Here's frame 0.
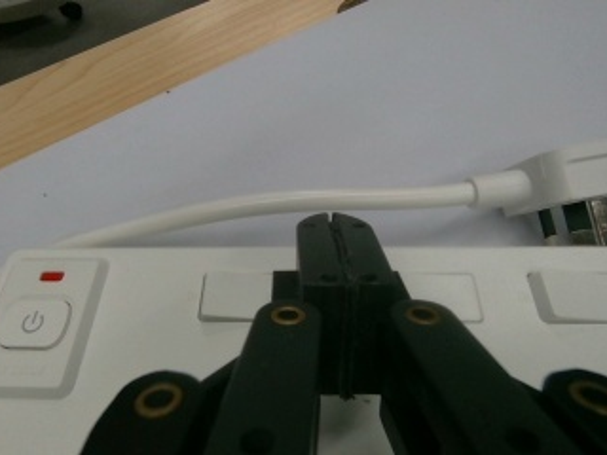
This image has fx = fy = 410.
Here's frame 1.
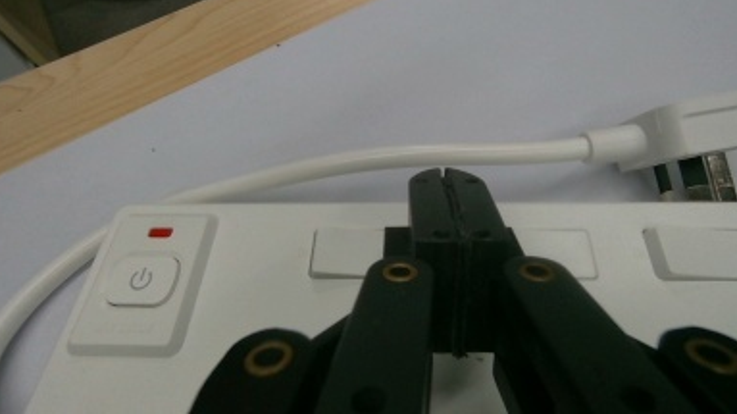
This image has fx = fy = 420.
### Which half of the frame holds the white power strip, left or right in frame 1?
Left

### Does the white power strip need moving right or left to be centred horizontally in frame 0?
Right

